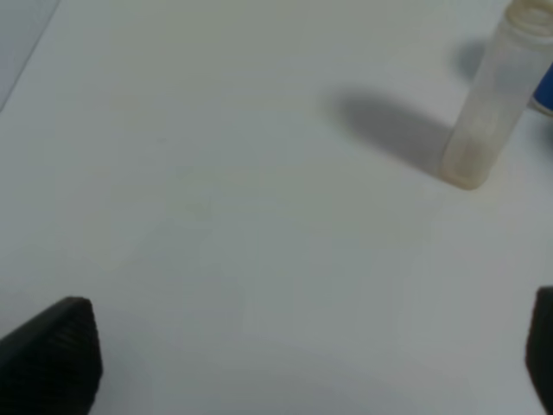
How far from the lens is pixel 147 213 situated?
40.5 centimetres

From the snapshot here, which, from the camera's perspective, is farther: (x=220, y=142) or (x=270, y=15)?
(x=270, y=15)

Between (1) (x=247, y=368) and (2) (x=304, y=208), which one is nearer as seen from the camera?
(1) (x=247, y=368)

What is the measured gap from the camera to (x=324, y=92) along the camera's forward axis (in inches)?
19.86

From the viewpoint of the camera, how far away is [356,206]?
42.1 centimetres

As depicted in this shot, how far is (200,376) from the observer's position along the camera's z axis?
329 millimetres

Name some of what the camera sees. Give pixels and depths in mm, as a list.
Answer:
- bottle (492, 104): 375 mm

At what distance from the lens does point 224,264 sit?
1.249ft

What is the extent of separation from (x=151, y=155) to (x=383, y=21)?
309mm

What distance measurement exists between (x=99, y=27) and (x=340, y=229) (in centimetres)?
34.3

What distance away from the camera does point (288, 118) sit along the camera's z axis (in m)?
0.480

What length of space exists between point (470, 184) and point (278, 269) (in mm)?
180

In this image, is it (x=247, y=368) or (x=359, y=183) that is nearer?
(x=247, y=368)

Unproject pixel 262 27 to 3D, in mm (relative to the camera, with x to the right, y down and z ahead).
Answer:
(-20, -196, 563)

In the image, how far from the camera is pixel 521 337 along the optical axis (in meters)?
0.358

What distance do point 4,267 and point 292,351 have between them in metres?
0.208

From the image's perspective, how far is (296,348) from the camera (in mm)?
344

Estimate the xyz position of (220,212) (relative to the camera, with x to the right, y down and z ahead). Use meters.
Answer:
(-0.047, 0.001, 0.410)
